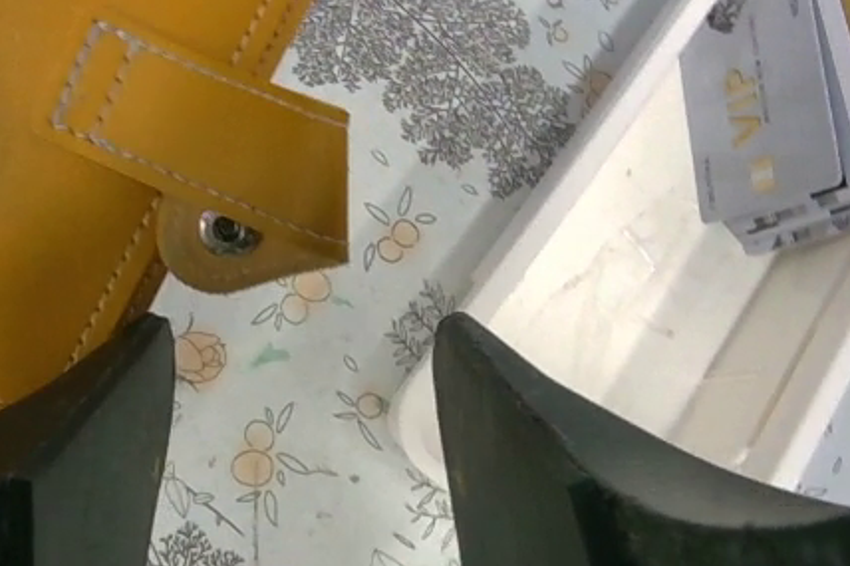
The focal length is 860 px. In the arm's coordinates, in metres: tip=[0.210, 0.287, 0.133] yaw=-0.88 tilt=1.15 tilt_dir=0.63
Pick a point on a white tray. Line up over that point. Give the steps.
White tray: at (709, 338)
Where the gripper would land: (260, 392)
Error right in the picture ≈ 0.152 m
Error up in the picture ≈ 0.018 m
Picture right, in the arm's axes = (cos(yaw), sin(yaw)) = (cos(-0.88), sin(-0.88)) = (0.637, -0.771)
Picture up, in the arm's axes = (-sin(yaw), cos(yaw)) = (0.771, 0.637)
Move = error right · picture right + error up · picture up = 0.152 · (0.637, -0.771) + 0.018 · (0.771, 0.637) = (0.111, -0.106) m
New position = tip + move = (0.210, 0.287) + (0.111, -0.106) = (0.321, 0.181) m
Length of the move = √(0.111² + (-0.106)²) = 0.153 m
Lined up before the move (within 0.02 m)? 0.153 ≥ 0.02, so no
